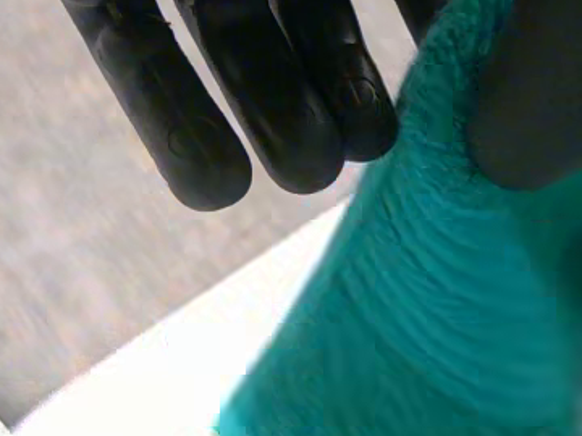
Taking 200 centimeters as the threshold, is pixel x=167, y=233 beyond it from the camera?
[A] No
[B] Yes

[A]

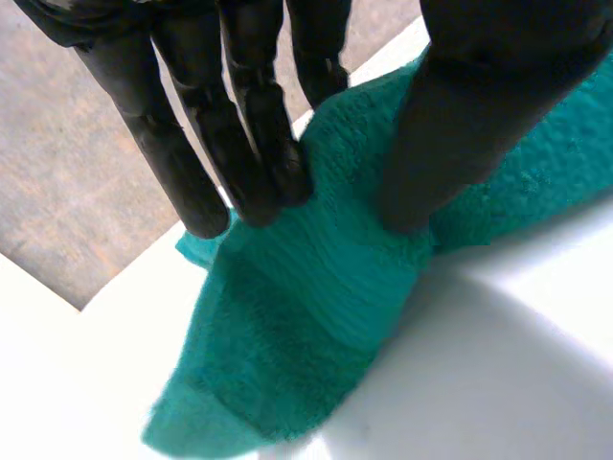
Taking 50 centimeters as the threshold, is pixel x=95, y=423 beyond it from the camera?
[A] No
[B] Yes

[A]

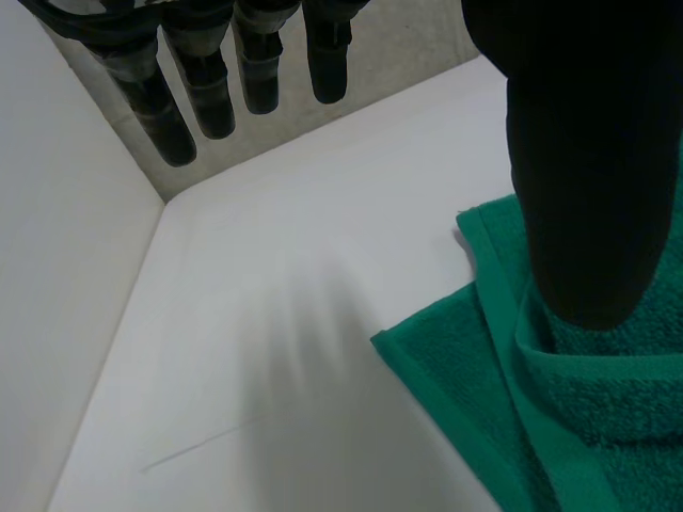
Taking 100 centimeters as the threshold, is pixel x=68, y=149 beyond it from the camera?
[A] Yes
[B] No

[B]

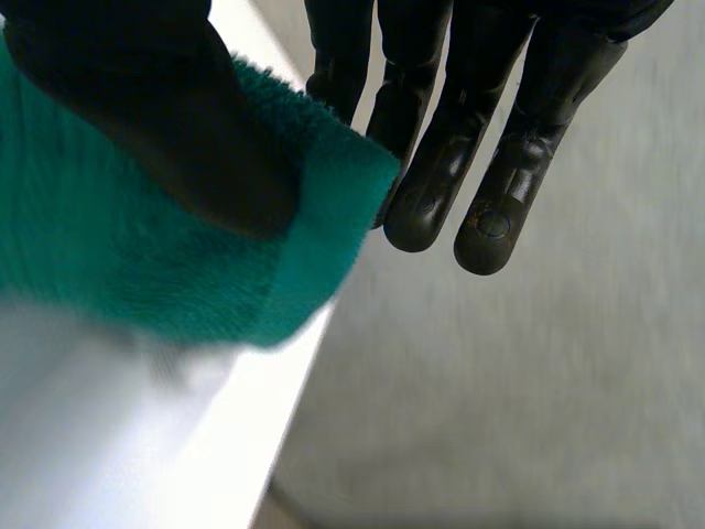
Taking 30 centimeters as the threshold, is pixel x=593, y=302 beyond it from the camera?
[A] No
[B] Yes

[B]

